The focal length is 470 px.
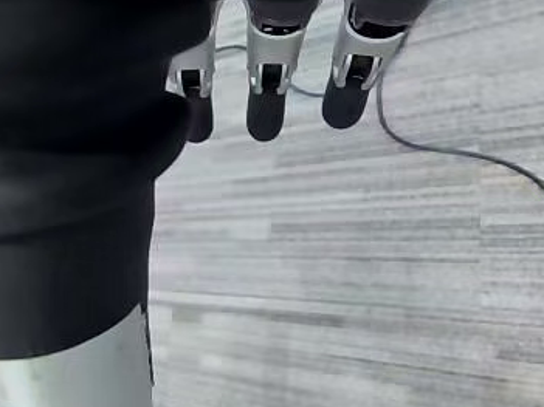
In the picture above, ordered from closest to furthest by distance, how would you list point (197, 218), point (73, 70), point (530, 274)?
point (73, 70)
point (530, 274)
point (197, 218)

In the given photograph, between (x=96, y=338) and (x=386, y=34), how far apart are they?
0.118 metres

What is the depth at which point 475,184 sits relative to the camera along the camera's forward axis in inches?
25.35

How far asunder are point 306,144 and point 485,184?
0.259 metres

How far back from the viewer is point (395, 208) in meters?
0.675

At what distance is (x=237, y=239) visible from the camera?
0.776 meters

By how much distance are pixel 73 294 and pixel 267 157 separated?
0.742 m

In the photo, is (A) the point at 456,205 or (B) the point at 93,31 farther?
(A) the point at 456,205

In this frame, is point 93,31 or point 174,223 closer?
point 93,31

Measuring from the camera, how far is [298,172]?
75.6 cm

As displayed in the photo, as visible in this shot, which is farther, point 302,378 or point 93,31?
point 302,378

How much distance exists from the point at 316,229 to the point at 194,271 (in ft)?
0.761

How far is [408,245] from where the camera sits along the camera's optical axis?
0.654 meters

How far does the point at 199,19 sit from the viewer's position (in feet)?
0.198

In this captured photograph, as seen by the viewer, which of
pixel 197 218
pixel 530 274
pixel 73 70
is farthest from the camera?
pixel 197 218

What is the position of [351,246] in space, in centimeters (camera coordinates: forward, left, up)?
(68.5, -11.0, -6.2)

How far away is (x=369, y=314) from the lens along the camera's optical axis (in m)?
0.649

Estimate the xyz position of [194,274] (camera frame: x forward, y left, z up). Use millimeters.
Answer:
(799, 134, -123)

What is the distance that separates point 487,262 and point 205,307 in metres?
0.415

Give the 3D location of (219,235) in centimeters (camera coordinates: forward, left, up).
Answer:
(79.7, 9.1, -5.5)

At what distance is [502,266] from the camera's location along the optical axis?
0.606 m

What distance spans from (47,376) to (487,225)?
63.7 centimetres

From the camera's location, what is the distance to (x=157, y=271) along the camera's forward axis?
844 millimetres
